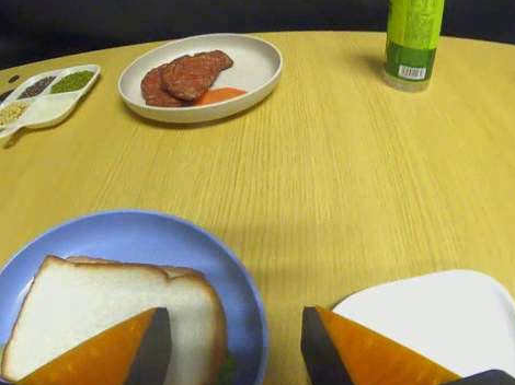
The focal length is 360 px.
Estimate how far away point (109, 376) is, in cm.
9.2
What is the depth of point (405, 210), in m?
0.263
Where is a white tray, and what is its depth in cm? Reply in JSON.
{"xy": [457, 322], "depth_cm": 18.4}
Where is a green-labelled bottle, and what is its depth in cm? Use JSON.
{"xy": [414, 14], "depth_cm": 31.0}
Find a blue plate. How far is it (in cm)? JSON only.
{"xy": [98, 233], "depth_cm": 25.8}
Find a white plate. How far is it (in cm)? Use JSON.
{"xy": [249, 69], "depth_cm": 44.5}
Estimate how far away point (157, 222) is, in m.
0.252
